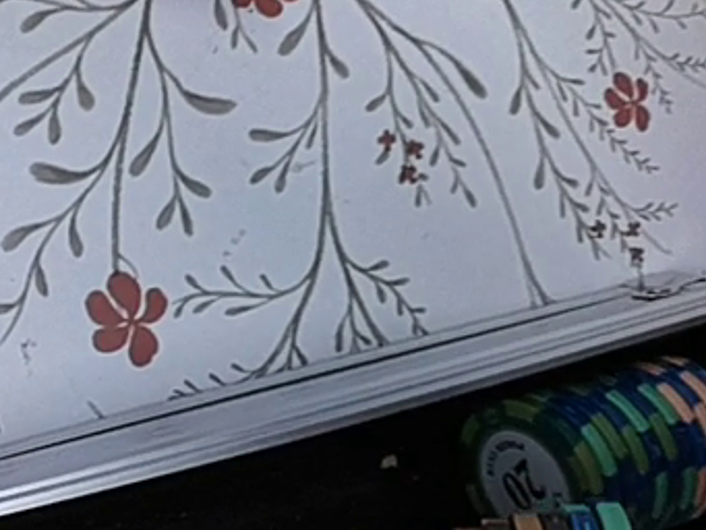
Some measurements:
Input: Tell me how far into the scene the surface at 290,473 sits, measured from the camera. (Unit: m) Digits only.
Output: 0.147
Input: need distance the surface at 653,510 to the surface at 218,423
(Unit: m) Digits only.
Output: 0.088
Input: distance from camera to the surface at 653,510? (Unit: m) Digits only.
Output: 0.127
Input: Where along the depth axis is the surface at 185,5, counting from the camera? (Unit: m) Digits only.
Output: 0.138
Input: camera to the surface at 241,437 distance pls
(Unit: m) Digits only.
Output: 0.118
